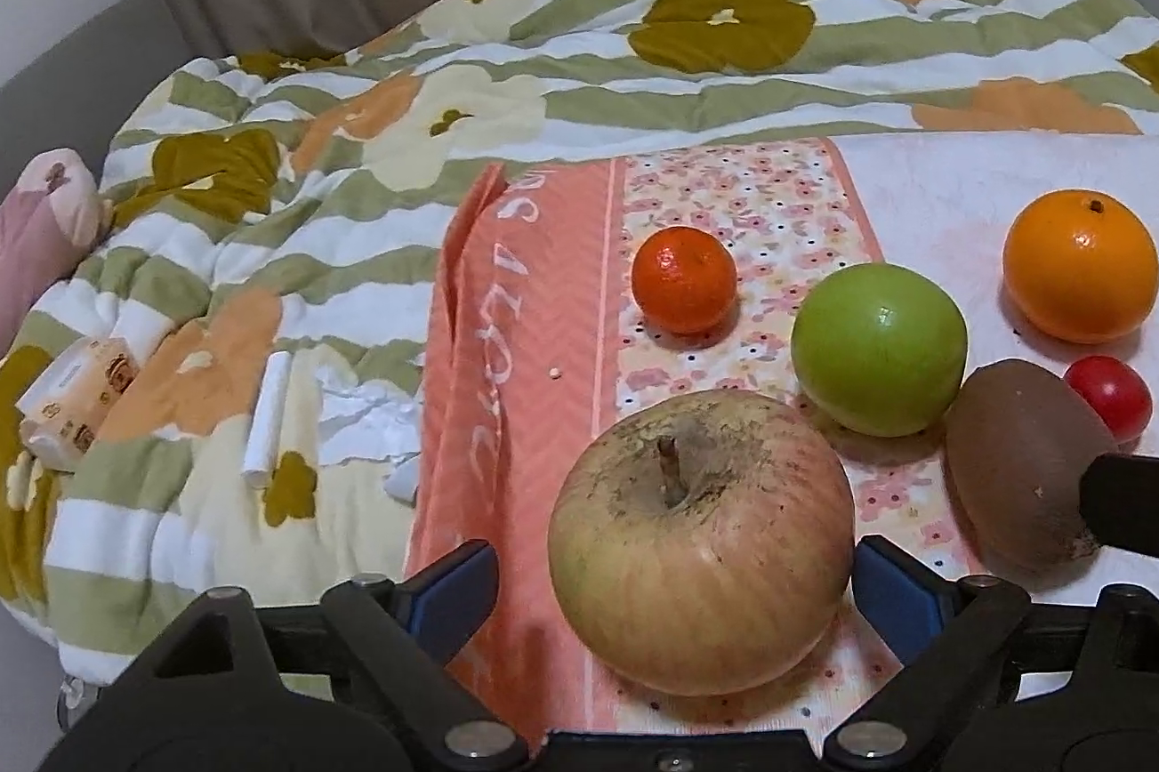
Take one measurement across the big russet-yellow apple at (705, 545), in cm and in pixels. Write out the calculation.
True size ≈ 6.6 cm
Endpoints: (561, 609), (848, 484)
Size in pixels = √((848 - 561)² + (609 - 484)²) = 313 px
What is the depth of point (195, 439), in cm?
49.7
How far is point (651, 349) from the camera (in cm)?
24.8
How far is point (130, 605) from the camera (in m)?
0.432
